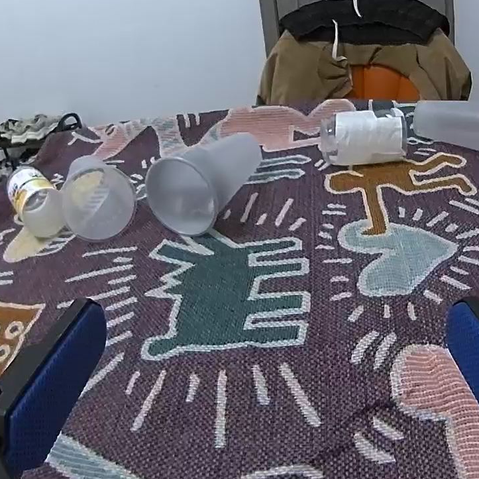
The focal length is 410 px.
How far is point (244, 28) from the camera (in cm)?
174.6
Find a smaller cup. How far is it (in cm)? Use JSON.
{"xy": [100, 203], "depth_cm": 41.0}
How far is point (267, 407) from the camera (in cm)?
23.3
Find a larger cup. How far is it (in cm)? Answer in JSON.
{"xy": [203, 183], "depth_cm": 38.8}
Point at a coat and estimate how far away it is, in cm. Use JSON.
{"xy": [365, 57], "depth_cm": 111.7}
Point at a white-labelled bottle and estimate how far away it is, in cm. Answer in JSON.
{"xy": [365, 136], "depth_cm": 47.6}
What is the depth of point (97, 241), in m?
0.422
